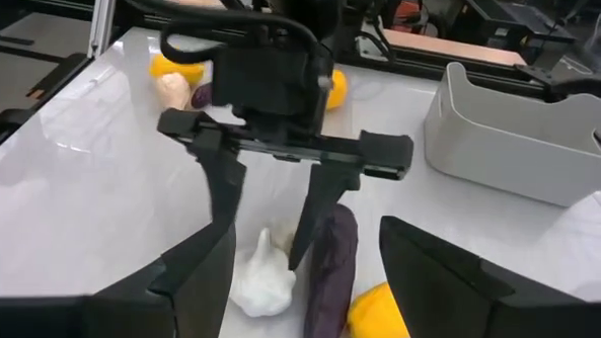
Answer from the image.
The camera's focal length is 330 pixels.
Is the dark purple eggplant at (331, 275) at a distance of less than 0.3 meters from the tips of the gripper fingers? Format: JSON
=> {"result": true}
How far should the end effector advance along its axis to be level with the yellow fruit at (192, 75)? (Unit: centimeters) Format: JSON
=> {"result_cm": 35.4}
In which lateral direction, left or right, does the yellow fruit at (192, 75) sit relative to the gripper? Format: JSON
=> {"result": "left"}
